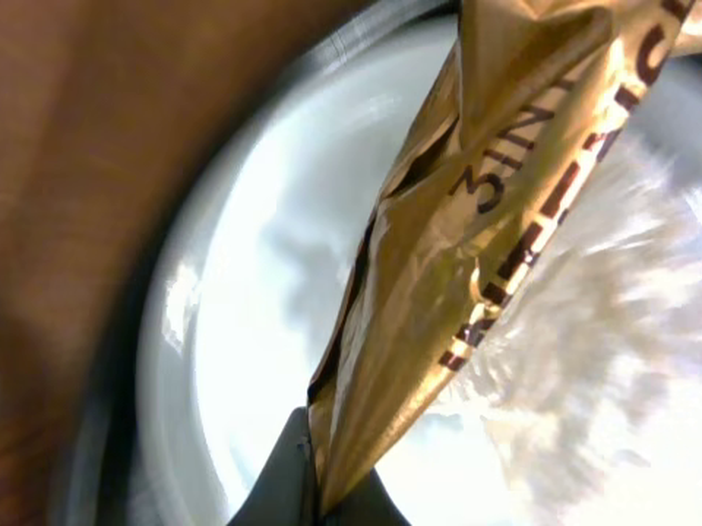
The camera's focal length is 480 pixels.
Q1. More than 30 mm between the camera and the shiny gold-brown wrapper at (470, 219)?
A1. yes

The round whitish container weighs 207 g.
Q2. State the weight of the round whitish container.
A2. 207 g

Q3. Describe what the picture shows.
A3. A close-up of a crumpled, shiny gold-brown wrapper with dark lettering at the tips of a dark gripper, over a round whitish container on a blurry brown surface.

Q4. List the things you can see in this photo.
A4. A gold-brown wrapper, dark gripper tips, a round whitish container with a dark outer edge, and a blurry brown surface.

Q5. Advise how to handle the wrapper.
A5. Pinch it gently but securely by one end, since it is thin and crumpled and could slip or tear.

